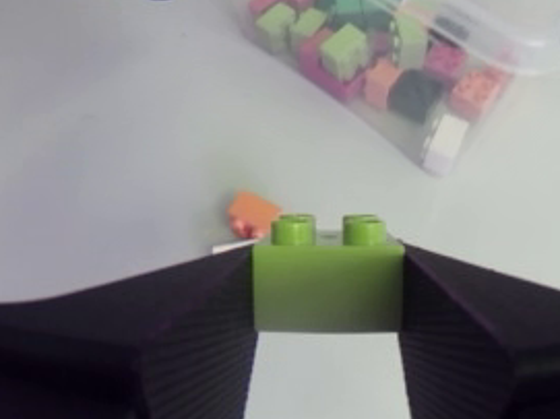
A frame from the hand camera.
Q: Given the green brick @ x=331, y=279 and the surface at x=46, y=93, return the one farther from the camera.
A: The farther one is the surface at x=46, y=93.
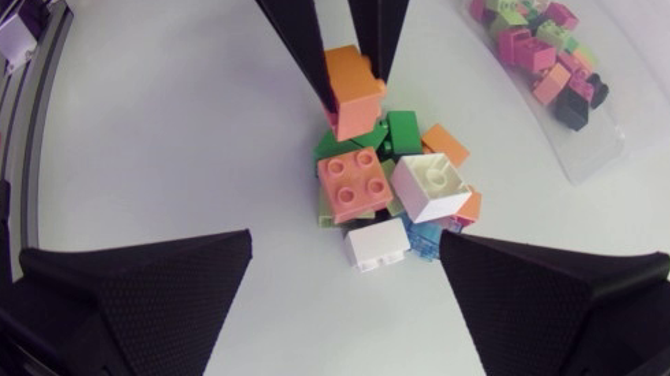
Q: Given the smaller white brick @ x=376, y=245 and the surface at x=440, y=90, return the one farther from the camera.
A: The farther one is the surface at x=440, y=90.
